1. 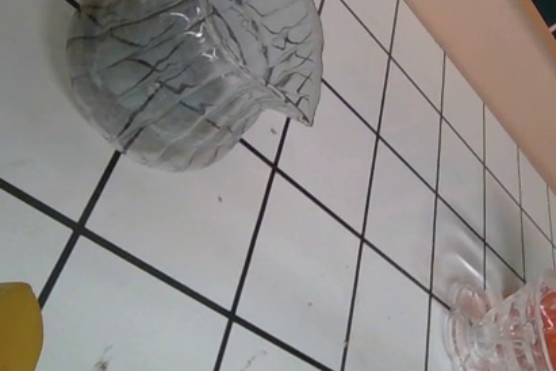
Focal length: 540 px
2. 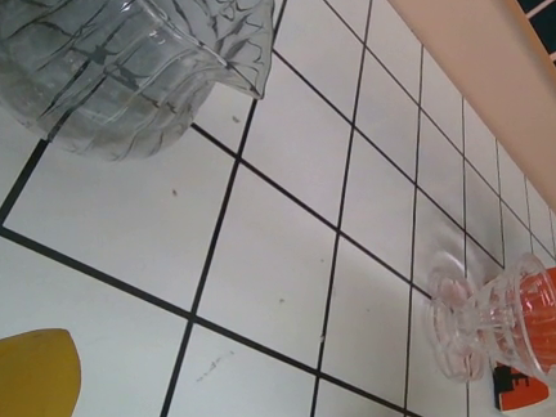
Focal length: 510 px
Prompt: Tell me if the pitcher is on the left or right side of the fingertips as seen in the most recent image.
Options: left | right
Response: left

